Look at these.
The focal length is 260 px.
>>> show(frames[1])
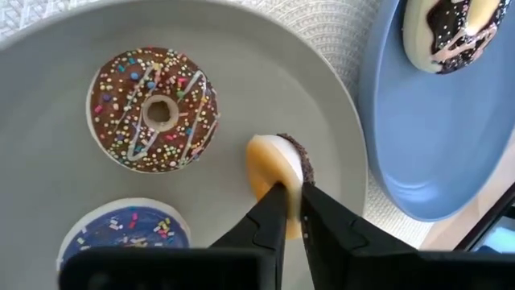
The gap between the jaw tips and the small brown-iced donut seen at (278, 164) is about 0.014 metres.
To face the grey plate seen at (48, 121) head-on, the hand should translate 0.086 metres to the left and 0.033 metres up.
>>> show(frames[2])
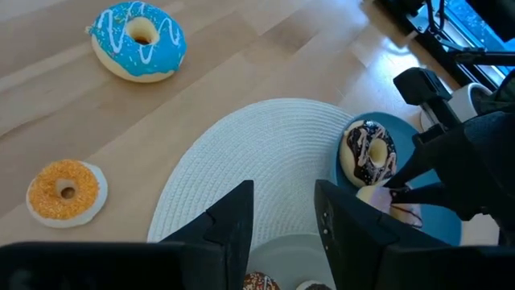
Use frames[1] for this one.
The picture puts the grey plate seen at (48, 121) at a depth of 0.092 metres.
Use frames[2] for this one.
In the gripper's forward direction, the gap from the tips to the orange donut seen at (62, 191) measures 0.070 metres.
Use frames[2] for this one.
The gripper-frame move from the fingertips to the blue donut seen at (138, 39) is 0.130 metres to the left, 0.068 metres up and 0.178 metres forward.
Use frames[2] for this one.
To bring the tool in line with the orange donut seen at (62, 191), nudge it left.
